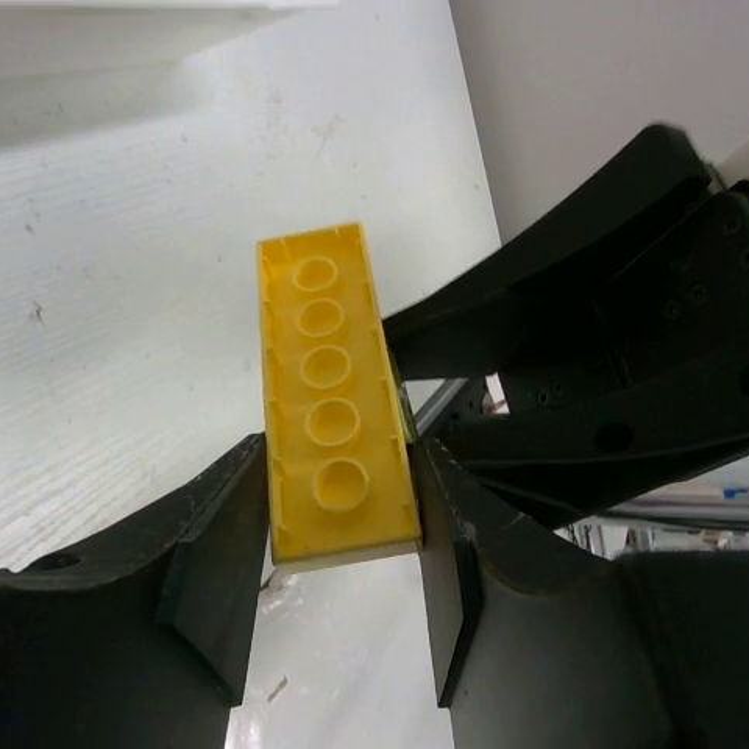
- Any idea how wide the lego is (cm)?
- 3.1 cm
